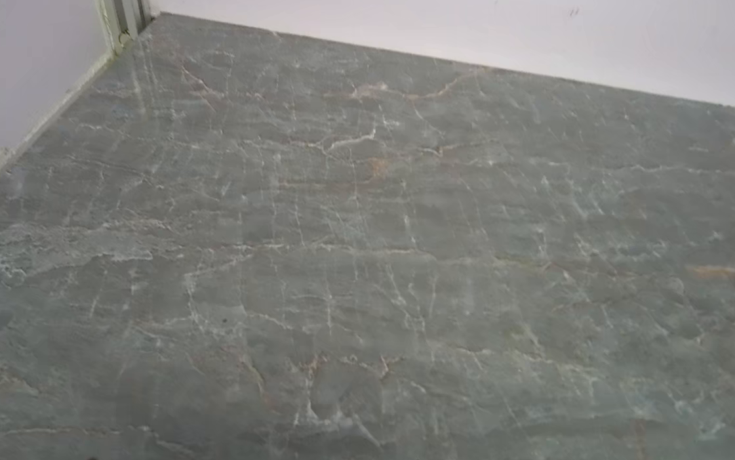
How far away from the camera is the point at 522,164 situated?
0.323m

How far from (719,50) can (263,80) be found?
0.379 meters

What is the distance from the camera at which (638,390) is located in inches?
8.62

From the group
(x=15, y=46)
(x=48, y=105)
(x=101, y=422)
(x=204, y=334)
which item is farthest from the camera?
(x=48, y=105)

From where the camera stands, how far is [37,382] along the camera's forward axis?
16.8 cm

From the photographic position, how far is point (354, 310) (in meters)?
0.221

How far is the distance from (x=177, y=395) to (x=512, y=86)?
34.3 cm

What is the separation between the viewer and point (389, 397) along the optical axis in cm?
19.4

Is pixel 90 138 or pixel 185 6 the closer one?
pixel 90 138

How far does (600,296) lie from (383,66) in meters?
0.239

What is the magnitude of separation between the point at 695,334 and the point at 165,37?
0.420 meters

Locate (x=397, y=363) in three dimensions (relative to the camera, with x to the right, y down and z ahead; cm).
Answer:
(1.2, 5.7, 20.6)

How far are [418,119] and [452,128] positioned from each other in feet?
0.083

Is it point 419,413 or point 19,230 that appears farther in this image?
point 19,230

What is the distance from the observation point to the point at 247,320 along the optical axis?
0.206 m

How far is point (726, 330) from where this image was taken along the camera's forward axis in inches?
9.94

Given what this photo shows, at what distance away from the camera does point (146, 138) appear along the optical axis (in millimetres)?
282

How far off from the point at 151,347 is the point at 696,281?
29.1 cm

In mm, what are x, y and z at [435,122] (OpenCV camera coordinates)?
(48, -74, 343)

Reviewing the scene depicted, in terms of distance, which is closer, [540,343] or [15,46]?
[540,343]

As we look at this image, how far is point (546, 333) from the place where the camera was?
0.761 feet

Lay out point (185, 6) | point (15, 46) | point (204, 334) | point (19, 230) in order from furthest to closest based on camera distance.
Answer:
point (185, 6) > point (15, 46) > point (19, 230) > point (204, 334)

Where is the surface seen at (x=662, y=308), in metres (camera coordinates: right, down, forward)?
(0.152, 0.039, 0.255)
